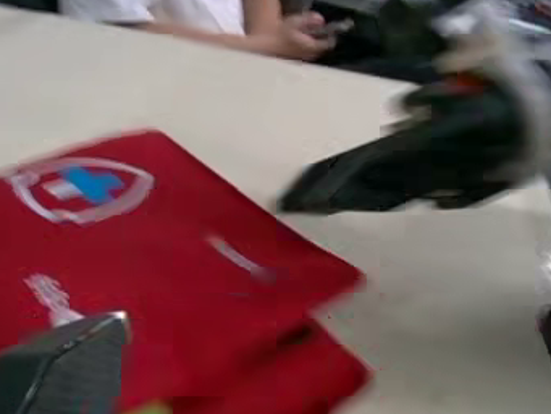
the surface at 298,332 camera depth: 28 cm
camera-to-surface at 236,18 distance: 116 cm
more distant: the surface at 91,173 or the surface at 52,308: the surface at 91,173
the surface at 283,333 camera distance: 26 cm
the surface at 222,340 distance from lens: 24 cm
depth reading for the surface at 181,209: 31 cm
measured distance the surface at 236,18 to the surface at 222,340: 100 cm
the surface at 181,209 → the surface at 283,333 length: 9 cm
